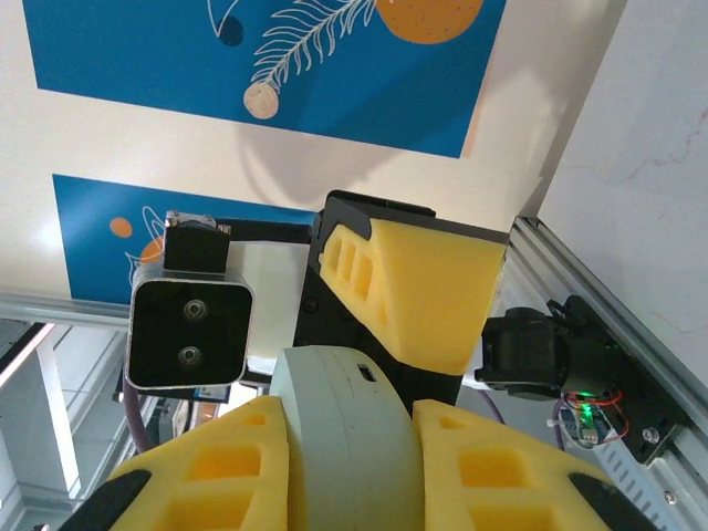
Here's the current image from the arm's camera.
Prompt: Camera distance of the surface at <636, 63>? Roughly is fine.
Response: 49 centimeters from the camera.

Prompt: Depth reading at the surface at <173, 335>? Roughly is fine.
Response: I'd say 16 centimeters.

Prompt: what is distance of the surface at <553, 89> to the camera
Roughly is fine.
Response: Somewhere near 63 centimeters.

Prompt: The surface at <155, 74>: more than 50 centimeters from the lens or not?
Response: yes

